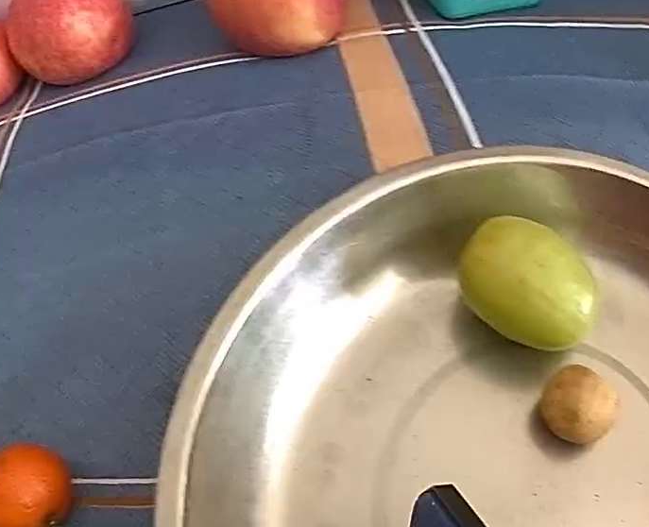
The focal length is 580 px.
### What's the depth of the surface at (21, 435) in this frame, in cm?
roughly 19.8 centimeters

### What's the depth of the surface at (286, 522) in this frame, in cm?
roughly 17.1 centimeters

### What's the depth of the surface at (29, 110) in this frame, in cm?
roughly 31.1 centimeters

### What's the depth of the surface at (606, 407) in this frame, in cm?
roughly 16.2 centimeters

